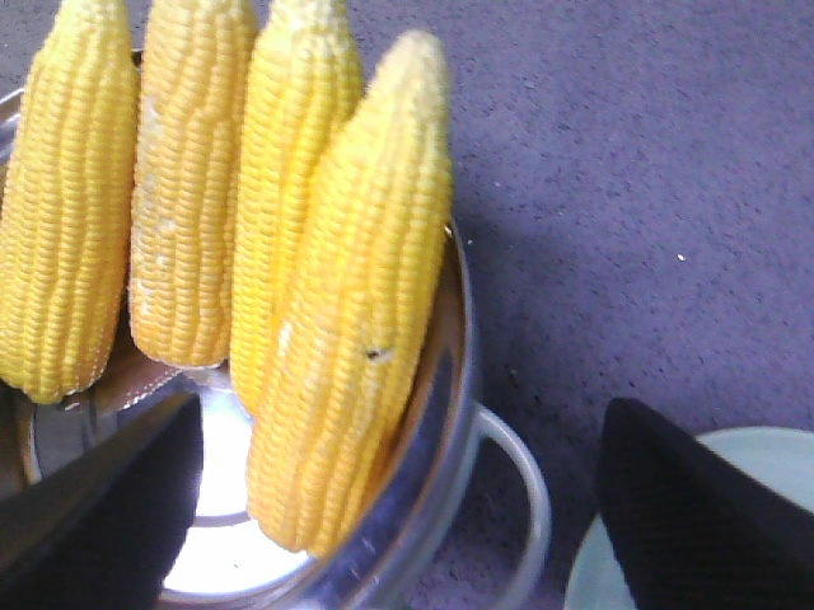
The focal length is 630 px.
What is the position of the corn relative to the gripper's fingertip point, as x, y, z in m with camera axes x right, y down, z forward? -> -0.018, -0.017, 0.079
